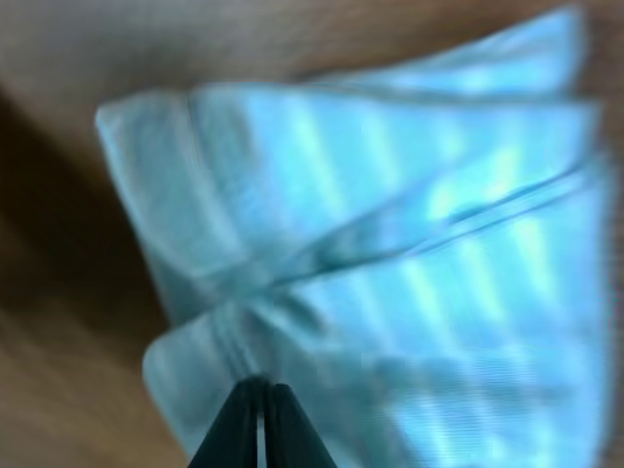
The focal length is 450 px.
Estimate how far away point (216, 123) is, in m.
0.127
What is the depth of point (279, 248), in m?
0.134
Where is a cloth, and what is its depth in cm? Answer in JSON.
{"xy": [370, 207], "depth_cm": 11.7}
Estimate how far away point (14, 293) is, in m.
0.216
